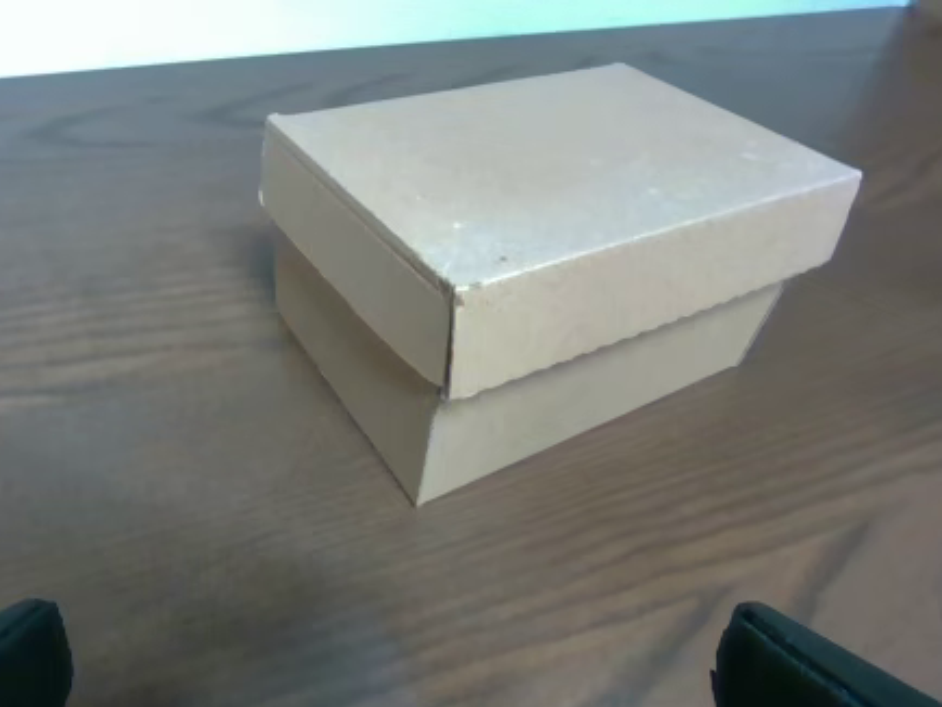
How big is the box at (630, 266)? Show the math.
Real size ≈ 23.6 cm
Opposite edges: (286, 318), (835, 236)
Size in the image = √((835 - 286)² + (318 - 236)²) = 555 px
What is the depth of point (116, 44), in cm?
53.3
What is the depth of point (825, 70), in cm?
67.3
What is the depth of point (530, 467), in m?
0.294
